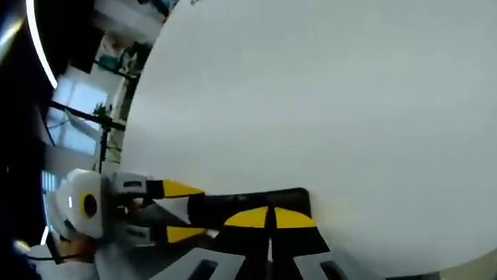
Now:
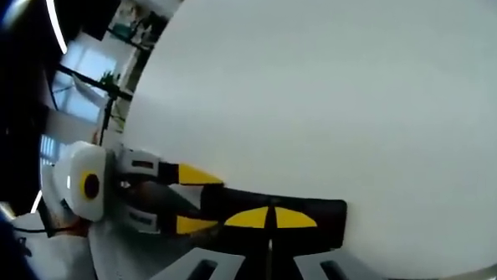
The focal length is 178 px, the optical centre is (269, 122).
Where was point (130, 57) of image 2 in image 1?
[119, 87]
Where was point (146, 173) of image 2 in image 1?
[136, 192]
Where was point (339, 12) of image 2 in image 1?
[303, 13]
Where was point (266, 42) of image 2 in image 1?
[239, 53]
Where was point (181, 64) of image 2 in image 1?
[166, 86]
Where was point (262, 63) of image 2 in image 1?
[236, 74]
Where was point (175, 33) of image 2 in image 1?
[158, 57]
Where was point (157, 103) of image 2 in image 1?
[148, 127]
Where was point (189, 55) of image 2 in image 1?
[172, 77]
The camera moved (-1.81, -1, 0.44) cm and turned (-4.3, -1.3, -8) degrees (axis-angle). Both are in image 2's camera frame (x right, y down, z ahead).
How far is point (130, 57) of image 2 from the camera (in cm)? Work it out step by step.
In image 1: (119, 87)
Lens distortion: too large to triangulate
Depth by eye ≈ 148.5 cm
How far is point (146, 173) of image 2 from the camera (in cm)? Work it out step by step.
In image 1: (136, 192)
Lens distortion: too large to triangulate
Depth by eye ≈ 13.2 cm
